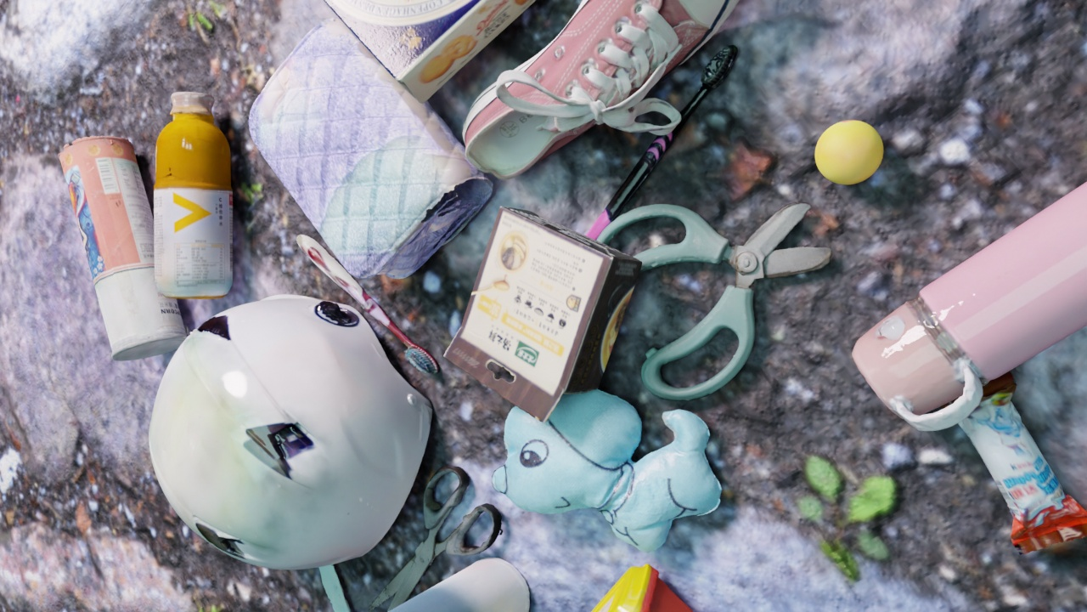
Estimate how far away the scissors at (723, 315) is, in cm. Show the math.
Edges: (808, 204), (652, 393)
Physical span across the view ≈ 17.2 cm
Span in the image = √((808 - 652)² + (393 - 204)²) = 245 px
Focal length ≈ 780 px
Depth = focal length × physical span / span in the image = 780 × 17.2 / 245 = 54.8 cm
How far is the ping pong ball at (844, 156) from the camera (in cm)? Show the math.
Edges: (814, 152), (883, 152)
Physical span across the view ≈ 4.4 cm
Span in the image = 883 - 814 = 69 px
Depth = focal length × physical span / span in the image = 780 × 4.4 / 69 = 49.7 cm
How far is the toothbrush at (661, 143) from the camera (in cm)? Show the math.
Edges: (734, 46), (591, 239)
Physical span across the view ≈ 17.4 cm
Span in the image = √((734 - 591)² + (239 - 46)²) = 240 px
Depth = focal length × physical span / span in the image = 780 × 17.4 / 240 = 56.5 cm
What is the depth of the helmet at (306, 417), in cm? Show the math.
Edges: (148, 433), (430, 433)
Physical span across the view ≈ 23.7 cm
Span in the image = 430 - 148 = 282 px
Depth = focal length × physical span / span in the image = 780 × 23.7 / 282 = 65.6 cm
